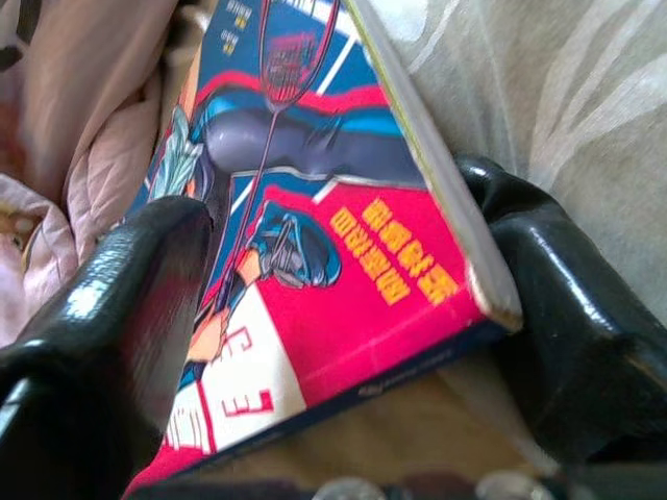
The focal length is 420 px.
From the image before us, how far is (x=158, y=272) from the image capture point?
0.065 metres

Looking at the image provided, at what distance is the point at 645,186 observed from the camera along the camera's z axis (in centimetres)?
7.3

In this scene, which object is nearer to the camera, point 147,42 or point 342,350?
point 342,350

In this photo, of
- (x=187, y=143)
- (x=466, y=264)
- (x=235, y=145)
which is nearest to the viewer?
(x=466, y=264)

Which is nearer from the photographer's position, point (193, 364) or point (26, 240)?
point (193, 364)

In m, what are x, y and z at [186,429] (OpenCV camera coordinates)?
(-0.044, 0.056, 0.128)

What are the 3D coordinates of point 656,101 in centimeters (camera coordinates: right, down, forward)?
(5.7, -2.5, 7.2)

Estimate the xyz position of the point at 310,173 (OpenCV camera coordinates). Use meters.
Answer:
(-0.005, -0.018, 0.103)

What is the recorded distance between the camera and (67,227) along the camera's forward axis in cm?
27.0

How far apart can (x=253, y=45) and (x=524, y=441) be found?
0.130m

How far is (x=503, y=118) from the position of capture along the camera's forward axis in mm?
92

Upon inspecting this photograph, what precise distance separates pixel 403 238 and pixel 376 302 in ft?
0.042

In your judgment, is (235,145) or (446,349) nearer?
(446,349)

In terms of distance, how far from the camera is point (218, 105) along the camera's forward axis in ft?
0.482

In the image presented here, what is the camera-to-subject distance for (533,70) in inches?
3.41

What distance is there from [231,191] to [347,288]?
0.066 m

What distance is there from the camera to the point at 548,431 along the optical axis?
0.065m

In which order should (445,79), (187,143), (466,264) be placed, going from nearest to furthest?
1. (466,264)
2. (445,79)
3. (187,143)

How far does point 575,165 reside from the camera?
0.269ft

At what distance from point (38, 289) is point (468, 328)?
0.921 feet

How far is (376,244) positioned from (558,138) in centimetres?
4.4

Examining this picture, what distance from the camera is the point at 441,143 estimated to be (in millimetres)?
75

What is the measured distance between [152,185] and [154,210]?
0.135 m
